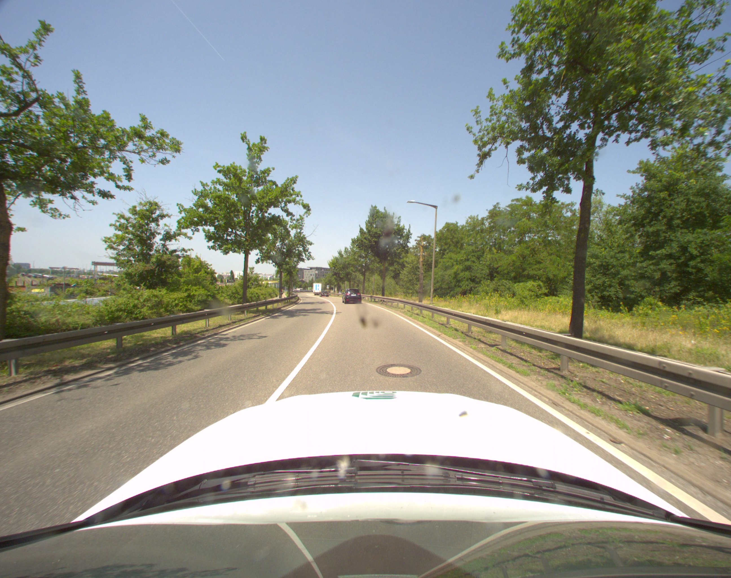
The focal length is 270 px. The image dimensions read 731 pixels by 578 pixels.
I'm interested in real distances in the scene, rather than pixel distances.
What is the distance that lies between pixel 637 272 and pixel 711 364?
13.7 m

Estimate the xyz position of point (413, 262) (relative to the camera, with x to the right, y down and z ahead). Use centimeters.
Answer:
(657, -371, 4196)

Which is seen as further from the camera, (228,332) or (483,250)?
(483,250)

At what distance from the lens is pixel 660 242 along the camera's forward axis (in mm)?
15699

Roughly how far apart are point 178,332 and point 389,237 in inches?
828

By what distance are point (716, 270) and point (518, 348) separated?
15.0 metres

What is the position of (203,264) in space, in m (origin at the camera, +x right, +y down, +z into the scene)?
(-13.69, -1.82, 22.43)

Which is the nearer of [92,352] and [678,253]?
[92,352]

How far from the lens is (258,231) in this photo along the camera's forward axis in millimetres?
15429

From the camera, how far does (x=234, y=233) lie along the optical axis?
1506cm

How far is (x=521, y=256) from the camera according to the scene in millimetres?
28776

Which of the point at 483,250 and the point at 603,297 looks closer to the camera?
the point at 603,297

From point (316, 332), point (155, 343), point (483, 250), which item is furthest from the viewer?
point (483, 250)

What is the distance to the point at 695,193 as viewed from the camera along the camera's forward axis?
1447 centimetres

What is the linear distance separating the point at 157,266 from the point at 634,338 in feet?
73.9

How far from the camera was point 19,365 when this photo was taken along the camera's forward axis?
4931 mm

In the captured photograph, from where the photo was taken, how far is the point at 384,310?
1871 centimetres

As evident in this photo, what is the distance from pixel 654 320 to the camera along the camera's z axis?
1112cm

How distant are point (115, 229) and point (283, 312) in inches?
389

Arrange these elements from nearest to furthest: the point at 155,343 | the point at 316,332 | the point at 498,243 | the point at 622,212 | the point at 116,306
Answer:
1. the point at 155,343
2. the point at 316,332
3. the point at 116,306
4. the point at 622,212
5. the point at 498,243

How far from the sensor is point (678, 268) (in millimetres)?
14256

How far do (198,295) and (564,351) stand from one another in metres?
18.7

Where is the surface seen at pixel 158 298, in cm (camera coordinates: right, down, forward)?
(-1041, 54, 1344)
